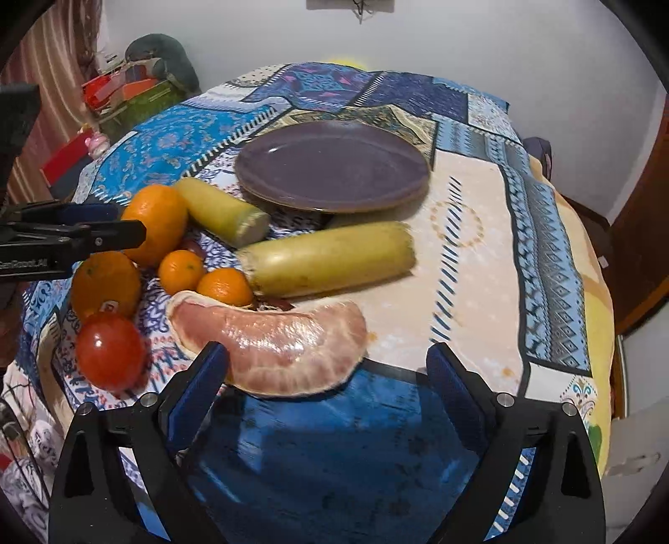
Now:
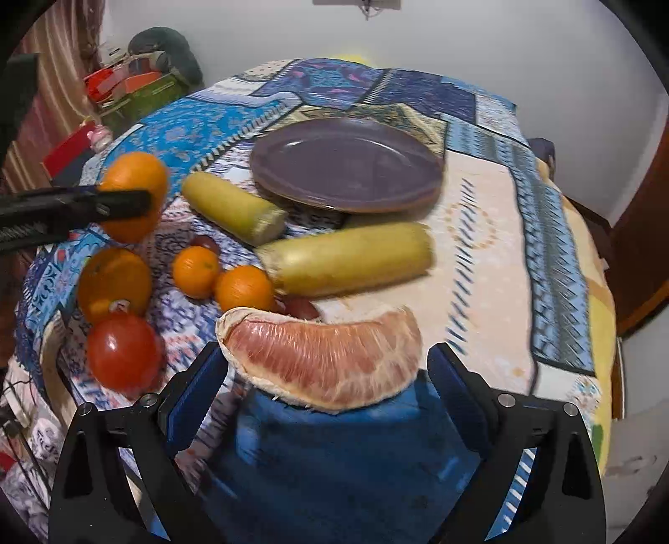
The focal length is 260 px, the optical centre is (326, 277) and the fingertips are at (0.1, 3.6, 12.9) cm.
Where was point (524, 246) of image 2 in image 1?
[514, 243]
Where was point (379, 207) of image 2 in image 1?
[362, 207]
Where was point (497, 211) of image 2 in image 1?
[486, 208]
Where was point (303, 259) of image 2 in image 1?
[278, 260]
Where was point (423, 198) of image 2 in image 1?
[409, 198]
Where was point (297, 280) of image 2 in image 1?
[272, 281]
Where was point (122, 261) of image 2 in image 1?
[113, 263]
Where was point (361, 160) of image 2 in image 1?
[347, 161]
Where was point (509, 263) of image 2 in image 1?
[498, 261]
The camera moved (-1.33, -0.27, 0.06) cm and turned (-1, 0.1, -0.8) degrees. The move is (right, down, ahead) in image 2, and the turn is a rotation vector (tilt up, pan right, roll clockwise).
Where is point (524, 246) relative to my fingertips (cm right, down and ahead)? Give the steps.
Same point in image 1: (514, 243)
Lens distortion: too large to triangulate
Estimated depth ≈ 19.1 cm
Right of the camera ≈ 18.7 cm
Down from the camera ≈ -2.9 cm
From the fingertips = (right, down, depth) − fingertips = (18.7, -2.9, 19.1) − (0.1, 3.6, 12.9) = (18.6, -6.5, 6.2) cm
Would closing now pinch that exact spot? no
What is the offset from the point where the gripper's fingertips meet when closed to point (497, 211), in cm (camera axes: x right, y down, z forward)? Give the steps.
Same point in image 1: (486, 208)
Lens distortion: too large to triangulate
Estimated depth ≈ 21.4 cm
Right of the camera ≈ 17.2 cm
Down from the camera ≈ -6.7 cm
From the fingertips = (right, down, depth) − fingertips = (17.2, -6.7, 21.4) − (0.1, 3.6, 12.9) = (17.1, -10.3, 8.5) cm
Would closing now pinch that exact spot? no
